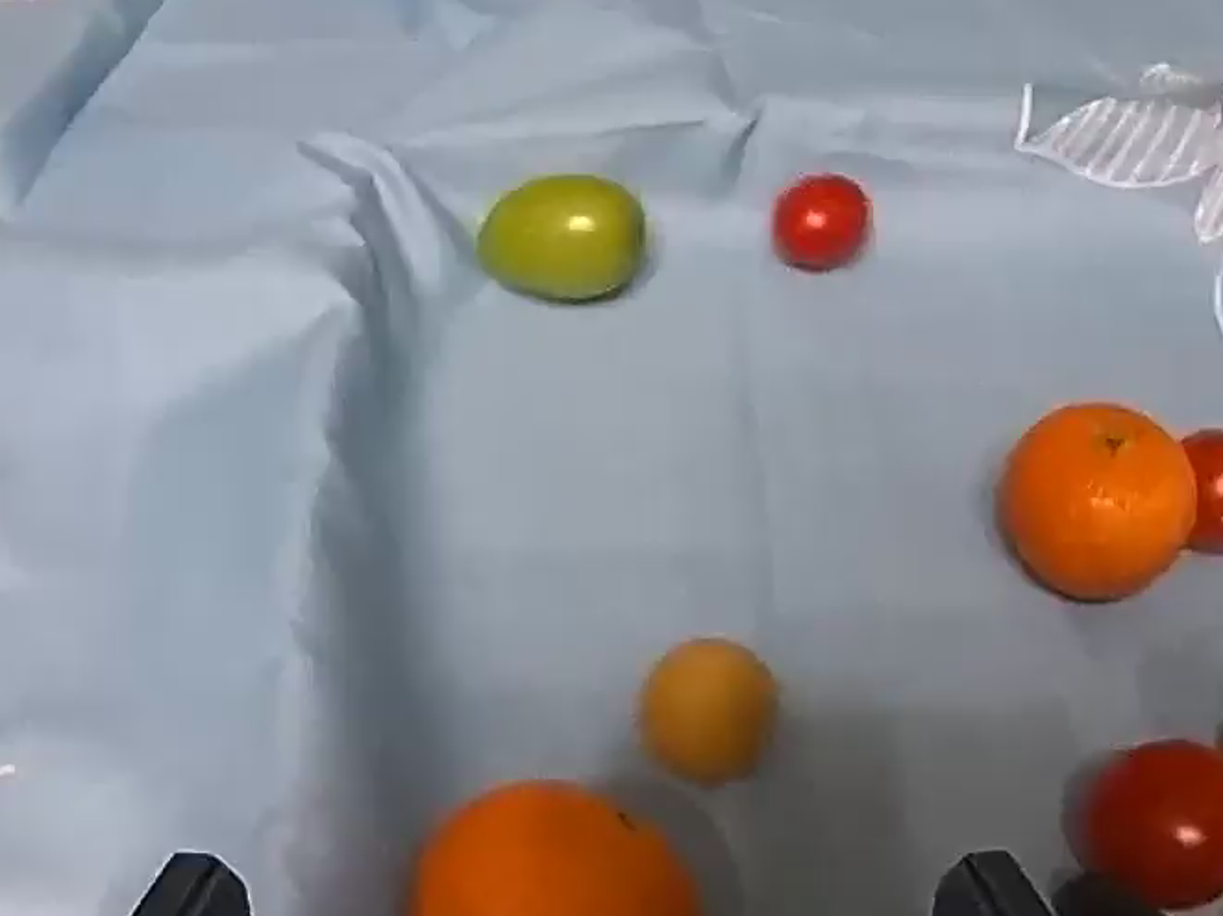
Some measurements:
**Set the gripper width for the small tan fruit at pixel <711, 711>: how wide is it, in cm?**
2.5 cm.

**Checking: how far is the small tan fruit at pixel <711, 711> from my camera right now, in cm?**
19.8 cm.

